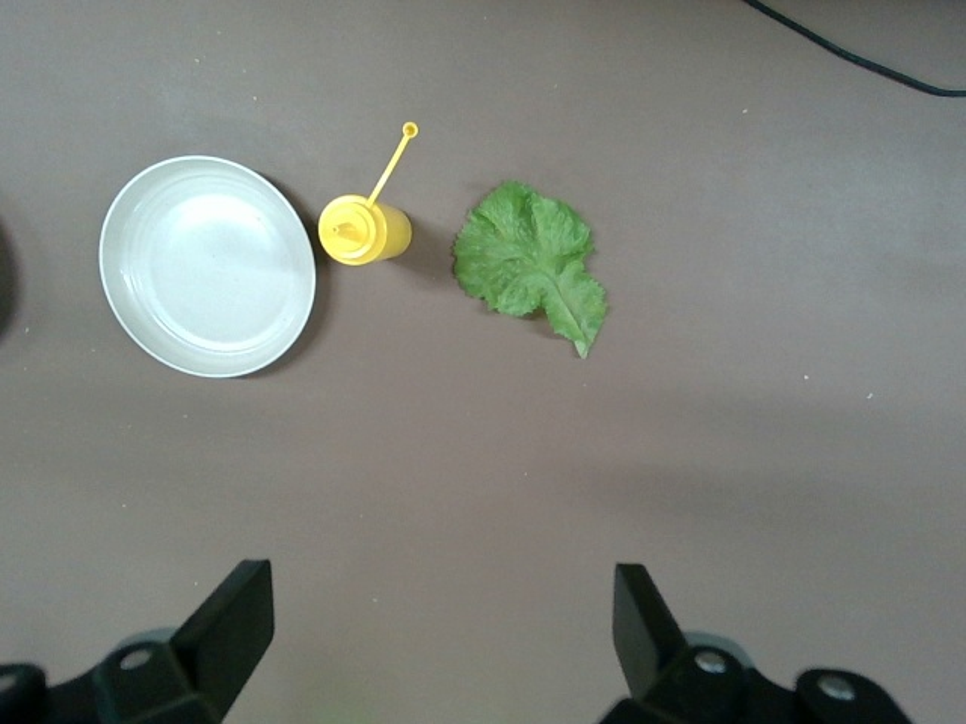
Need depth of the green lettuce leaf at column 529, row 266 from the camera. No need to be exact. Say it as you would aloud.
Five hundred twenty-three millimetres.
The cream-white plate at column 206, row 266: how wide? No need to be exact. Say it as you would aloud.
One hundred ninety-nine millimetres.
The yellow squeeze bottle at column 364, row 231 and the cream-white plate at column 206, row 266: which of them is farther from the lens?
The cream-white plate.
